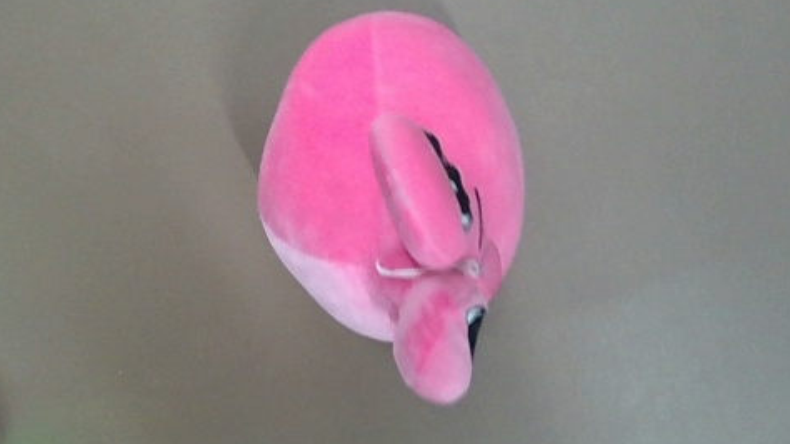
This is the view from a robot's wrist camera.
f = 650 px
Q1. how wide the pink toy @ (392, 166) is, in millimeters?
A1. 145 mm

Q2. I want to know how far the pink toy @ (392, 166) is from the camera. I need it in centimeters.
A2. 24.5 cm

